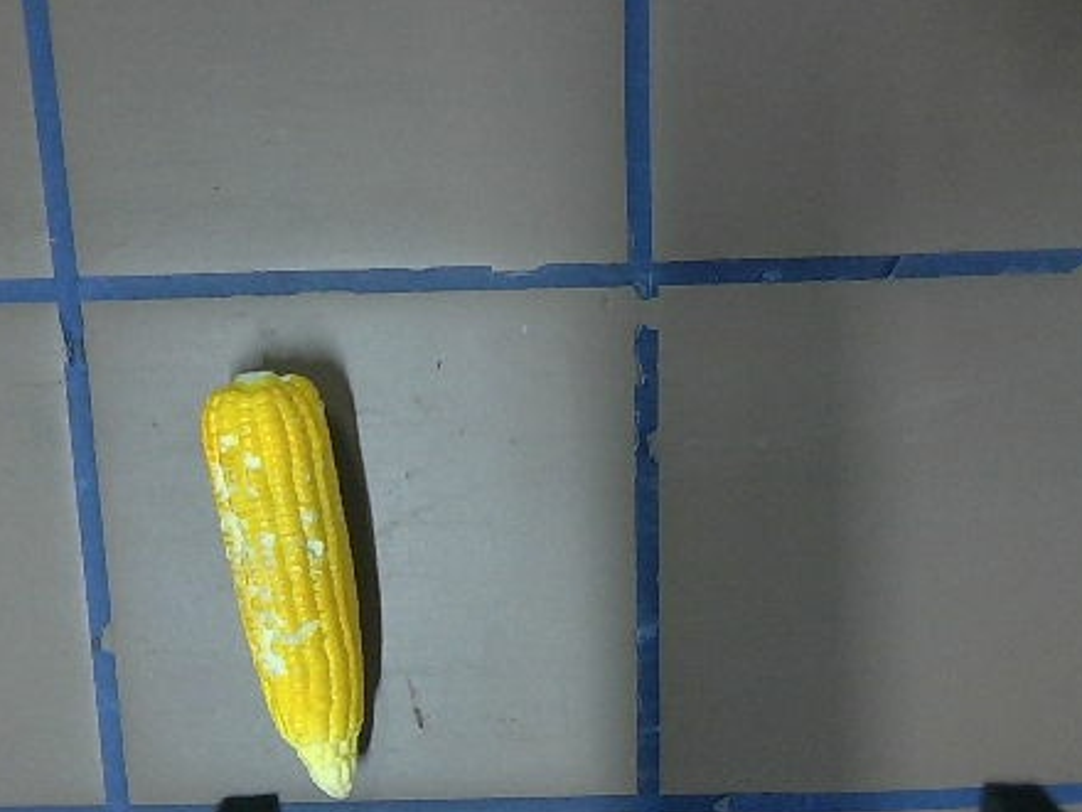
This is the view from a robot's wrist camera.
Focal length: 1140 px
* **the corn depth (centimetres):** 44
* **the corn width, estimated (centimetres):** 5
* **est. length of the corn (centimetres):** 18
